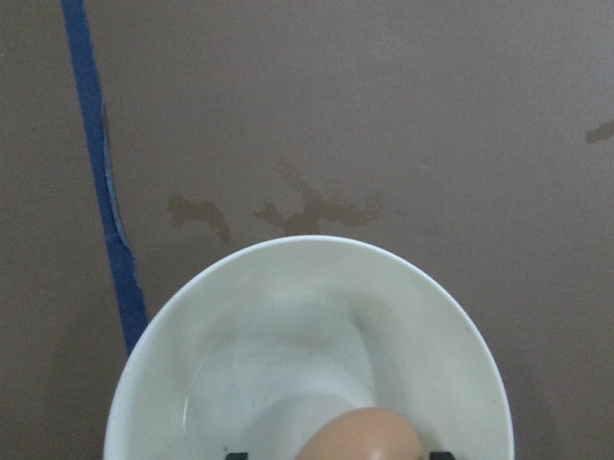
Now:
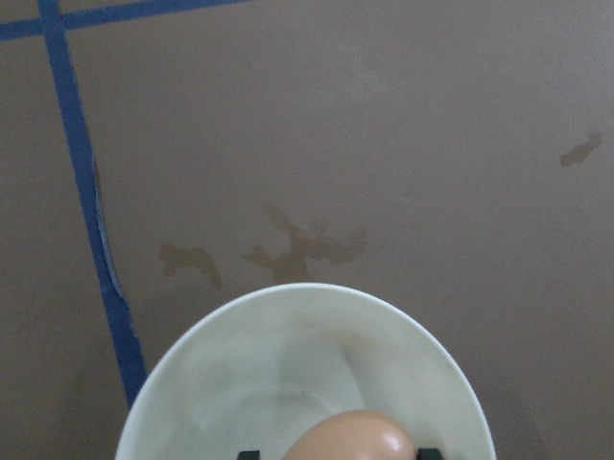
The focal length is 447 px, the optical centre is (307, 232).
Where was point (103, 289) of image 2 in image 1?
[107, 237]
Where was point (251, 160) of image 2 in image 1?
[267, 116]
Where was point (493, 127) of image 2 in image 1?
[518, 99]
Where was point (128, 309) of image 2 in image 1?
[132, 258]
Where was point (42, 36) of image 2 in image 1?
out of view
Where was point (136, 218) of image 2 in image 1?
[145, 168]
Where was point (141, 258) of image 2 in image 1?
[148, 208]
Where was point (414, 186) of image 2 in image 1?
[434, 153]
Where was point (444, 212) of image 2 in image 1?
[464, 181]
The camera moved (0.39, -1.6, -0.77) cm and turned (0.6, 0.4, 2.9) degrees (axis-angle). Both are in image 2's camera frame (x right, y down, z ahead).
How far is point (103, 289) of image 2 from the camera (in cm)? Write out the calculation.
Same point in image 1: (107, 237)
Lens distortion: small
Without the rotation = (107, 237) rotated by (-0.6, -0.4, -2.9) degrees = (104, 252)
Shift in y = 252 - 289 = -37 px
Pixels from centre = 252 - 232 = 20 px
Depth = (focal length × move down - pixels from centre × move ahead) / shift = (447 × (-1.6) - 20 × (-0.77)) / (-37) = (-715.2 - (-15.4)) / (-37) = -699.8 / (-37) = 18.9 cm
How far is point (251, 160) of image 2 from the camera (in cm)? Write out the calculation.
Same point in image 1: (267, 116)
Lens distortion: small
Without the rotation = (267, 116) rotated by (-0.6, -0.4, -2.9) degrees = (258, 123)
Shift in y = 123 - 160 = -37 px
Pixels from centre = 123 - 232 = -109 px
Depth = (focal length × move down - pixels from centre × move ahead) / shift = (447 × (-1.6) - (-109) × (-0.77)) / (-37) = (-715.2 - 83.93) / (-37) = -799.13 / (-37) = 21.6 cm
